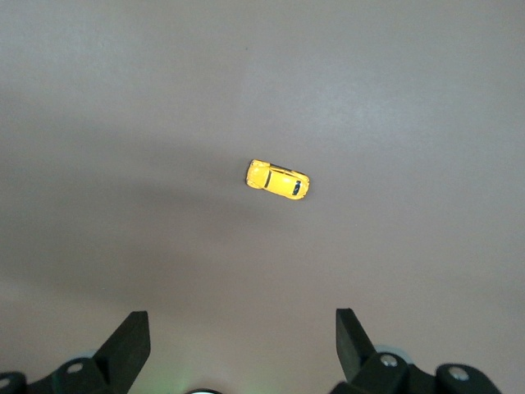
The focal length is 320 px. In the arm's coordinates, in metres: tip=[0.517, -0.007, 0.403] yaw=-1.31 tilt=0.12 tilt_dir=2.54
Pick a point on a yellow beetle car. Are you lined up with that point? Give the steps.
Yellow beetle car: pixel (285, 182)
Spot straight below the gripper: (276, 191)
Offset right in the image ≈ 0.014 m
Offset up in the image ≈ 0.015 m
Image right, in the arm's axes = (cos(yaw), sin(yaw)) = (cos(-1.31), sin(-1.31)) = (0.258, -0.966)
Image up, in the arm's axes = (-sin(yaw), cos(yaw)) = (0.966, 0.258)
Move = offset right × image right + offset up × image up = 0.014 × (0.258, -0.966) + 0.015 × (0.966, 0.258) = (0.018, -0.010) m
Target = tip + move = (0.517, -0.007) + (0.018, -0.010) = (0.535, -0.017) m
Length of the move = √(0.018² + (-0.010)²) = 0.021 m
Lined up (within 0.02 m)? 0.021 ≥ 0.02, so no
